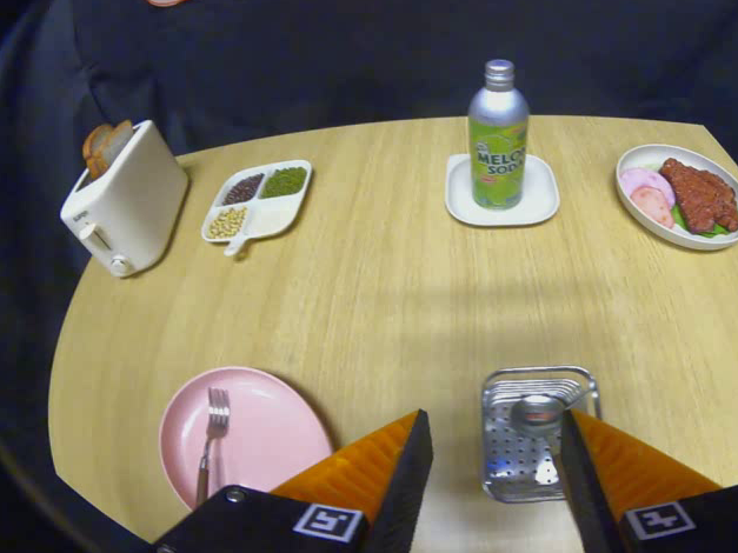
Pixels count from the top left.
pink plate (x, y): (270, 431)
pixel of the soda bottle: (498, 135)
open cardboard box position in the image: not in view
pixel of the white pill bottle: not in frame
